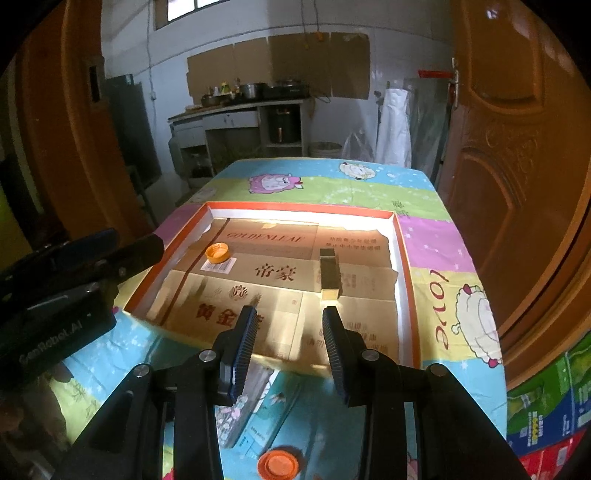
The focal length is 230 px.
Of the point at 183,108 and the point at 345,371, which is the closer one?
the point at 345,371

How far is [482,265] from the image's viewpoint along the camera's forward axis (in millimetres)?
529

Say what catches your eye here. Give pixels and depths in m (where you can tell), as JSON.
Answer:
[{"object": "shallow red-rimmed cardboard tray", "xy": [404, 258], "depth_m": 0.237}, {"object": "flat printed box", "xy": [247, 402], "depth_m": 0.149}, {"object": "orange bottle cap", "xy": [218, 252], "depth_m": 0.286}, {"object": "gold rectangular block", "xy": [330, 274], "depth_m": 0.234}, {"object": "orange lid", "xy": [277, 464]}, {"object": "cartoon sheep cloth", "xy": [476, 317], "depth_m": 0.196}]

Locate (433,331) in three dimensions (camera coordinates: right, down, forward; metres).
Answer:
(0.148, 0.082, 0.194)

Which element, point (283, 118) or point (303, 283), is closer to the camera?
point (303, 283)

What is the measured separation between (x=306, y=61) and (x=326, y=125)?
655 mm

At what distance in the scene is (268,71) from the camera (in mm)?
1586

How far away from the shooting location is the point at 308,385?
0.171 m

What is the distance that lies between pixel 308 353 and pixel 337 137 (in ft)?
6.801

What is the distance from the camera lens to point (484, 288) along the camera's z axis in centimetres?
49.6

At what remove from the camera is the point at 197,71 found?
1630 mm

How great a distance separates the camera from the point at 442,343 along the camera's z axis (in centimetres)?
18.2

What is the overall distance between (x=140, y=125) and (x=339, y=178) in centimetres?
281.0

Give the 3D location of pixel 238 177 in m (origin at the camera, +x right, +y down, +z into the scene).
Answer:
(-0.126, -0.182, 0.518)

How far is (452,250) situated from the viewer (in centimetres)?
28.3

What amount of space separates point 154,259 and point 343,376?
0.396 feet

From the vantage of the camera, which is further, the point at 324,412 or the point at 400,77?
the point at 400,77

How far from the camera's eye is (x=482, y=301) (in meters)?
0.209
